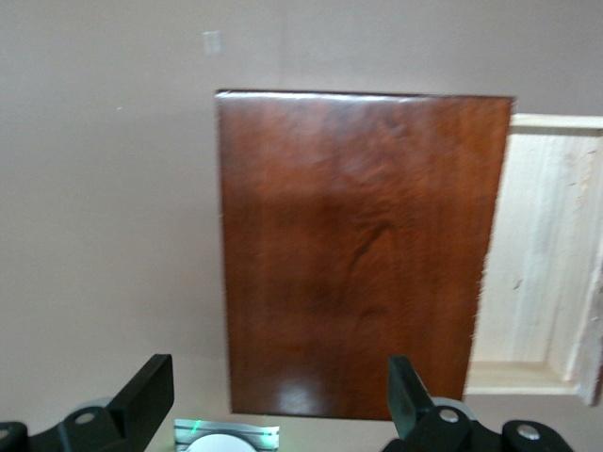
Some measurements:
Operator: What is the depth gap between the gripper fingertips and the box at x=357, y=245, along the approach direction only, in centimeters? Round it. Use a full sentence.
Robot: The gripper's remaining advance to be level with the box at x=357, y=245 is 19 centimeters.
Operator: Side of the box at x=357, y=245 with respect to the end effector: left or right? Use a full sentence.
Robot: The box at x=357, y=245 lies to the gripper's right.
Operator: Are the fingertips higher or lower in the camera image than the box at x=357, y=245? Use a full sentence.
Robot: In the camera image, the fingertips appear lower than the box at x=357, y=245.
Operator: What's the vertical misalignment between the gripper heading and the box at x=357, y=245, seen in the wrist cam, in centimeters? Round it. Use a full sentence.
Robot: In the wrist view, the vertical jog that puts the tool tip in line with the box at x=357, y=245 is 3 centimeters up.
